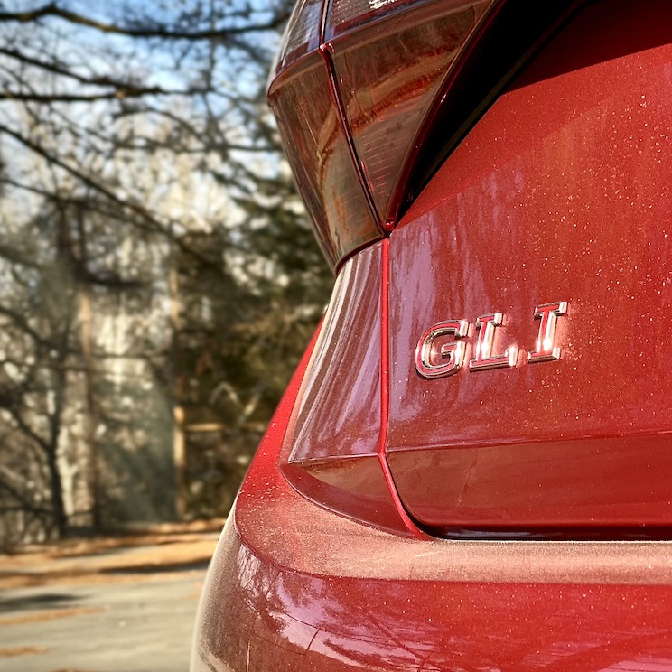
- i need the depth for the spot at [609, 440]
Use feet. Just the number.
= 3.9
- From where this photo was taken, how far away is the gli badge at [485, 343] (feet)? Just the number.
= 4.1
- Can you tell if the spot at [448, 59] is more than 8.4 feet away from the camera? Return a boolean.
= false
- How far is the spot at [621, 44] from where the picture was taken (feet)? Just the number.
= 4.1
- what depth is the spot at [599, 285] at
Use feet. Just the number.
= 4.0
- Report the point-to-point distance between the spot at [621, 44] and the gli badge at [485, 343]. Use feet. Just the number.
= 0.7
